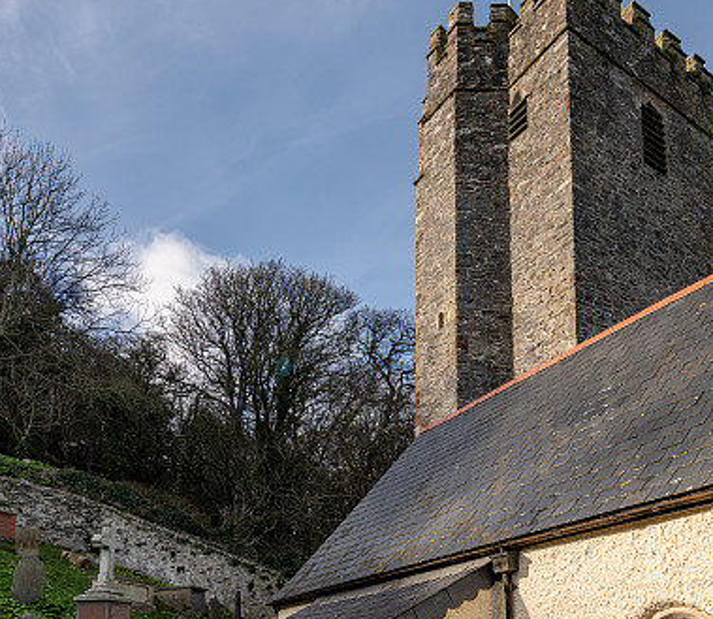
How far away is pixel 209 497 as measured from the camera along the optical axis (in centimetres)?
3689

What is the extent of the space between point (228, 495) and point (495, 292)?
19367mm

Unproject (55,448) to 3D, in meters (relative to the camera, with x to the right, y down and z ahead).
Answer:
(-11.50, 5.33, 36.89)

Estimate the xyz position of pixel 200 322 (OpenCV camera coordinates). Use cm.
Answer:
(-624, 51, 3815)

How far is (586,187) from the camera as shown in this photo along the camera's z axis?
18689 mm

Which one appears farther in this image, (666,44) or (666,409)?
(666,44)

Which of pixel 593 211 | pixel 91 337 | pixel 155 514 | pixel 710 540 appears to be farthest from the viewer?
pixel 91 337

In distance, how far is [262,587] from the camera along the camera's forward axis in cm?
2983

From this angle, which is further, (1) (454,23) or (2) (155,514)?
(2) (155,514)

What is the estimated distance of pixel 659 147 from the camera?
828 inches

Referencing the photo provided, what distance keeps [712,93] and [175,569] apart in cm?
2006

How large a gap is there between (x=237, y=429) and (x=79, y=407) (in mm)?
5911

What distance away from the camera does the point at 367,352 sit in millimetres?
39729

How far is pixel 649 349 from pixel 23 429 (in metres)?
26.4

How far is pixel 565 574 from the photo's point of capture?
9077mm

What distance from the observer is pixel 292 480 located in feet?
114

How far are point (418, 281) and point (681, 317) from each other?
1088 cm

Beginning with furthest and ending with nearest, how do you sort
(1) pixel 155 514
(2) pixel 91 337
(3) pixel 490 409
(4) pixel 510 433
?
(2) pixel 91 337 > (1) pixel 155 514 > (3) pixel 490 409 > (4) pixel 510 433

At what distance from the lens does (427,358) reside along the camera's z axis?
68.7ft

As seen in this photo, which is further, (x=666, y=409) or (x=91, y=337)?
(x=91, y=337)

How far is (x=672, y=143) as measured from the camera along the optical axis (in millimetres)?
21362

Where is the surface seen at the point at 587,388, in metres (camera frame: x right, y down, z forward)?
(3.05, 1.04, 12.07)

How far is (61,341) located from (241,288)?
7.54 m
